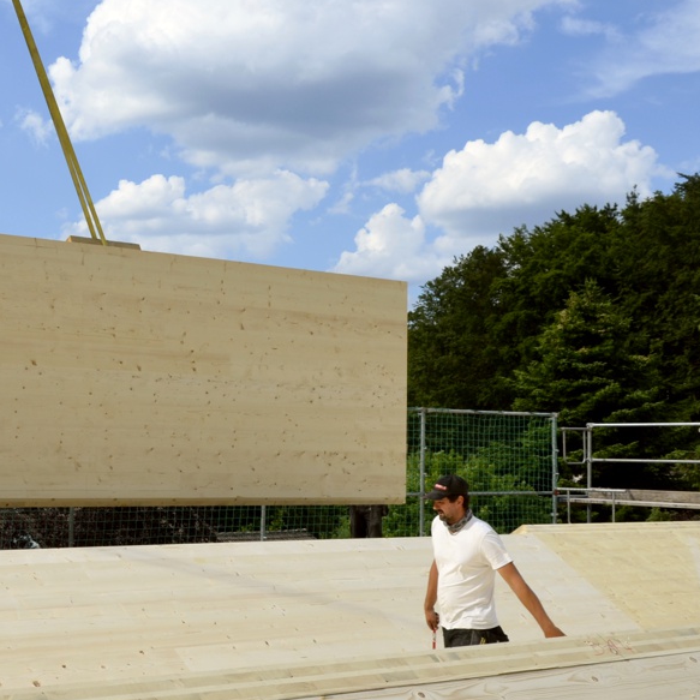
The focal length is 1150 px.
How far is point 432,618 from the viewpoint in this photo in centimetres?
617

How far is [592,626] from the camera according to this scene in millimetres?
9035

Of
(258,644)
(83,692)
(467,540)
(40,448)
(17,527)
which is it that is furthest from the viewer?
(17,527)

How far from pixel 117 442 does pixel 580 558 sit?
14.2 ft

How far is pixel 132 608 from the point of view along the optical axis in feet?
25.2

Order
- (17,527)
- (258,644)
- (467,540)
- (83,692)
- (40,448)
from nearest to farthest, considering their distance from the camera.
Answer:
1. (83,692)
2. (467,540)
3. (258,644)
4. (40,448)
5. (17,527)

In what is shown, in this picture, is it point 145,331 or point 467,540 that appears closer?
point 467,540

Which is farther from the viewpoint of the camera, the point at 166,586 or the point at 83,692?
the point at 166,586

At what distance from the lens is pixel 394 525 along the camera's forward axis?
1852cm

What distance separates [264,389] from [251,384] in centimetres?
15

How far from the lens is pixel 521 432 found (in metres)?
19.3

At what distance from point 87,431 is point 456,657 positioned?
753cm

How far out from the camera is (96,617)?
745 centimetres

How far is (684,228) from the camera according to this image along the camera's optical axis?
38.9m

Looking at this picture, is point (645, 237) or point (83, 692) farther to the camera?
point (645, 237)

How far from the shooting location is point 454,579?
587 cm

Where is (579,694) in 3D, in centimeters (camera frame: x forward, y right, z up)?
(310, 63, -95)

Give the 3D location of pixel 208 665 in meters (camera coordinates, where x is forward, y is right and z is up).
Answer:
(7.16, -0.89, -1.99)

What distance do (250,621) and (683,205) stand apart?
3466 centimetres

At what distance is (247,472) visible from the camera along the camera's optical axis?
1100 centimetres

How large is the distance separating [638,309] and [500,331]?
4753 mm

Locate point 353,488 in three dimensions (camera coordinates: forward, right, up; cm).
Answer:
(1158, 4, -140)

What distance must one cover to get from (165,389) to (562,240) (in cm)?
3092
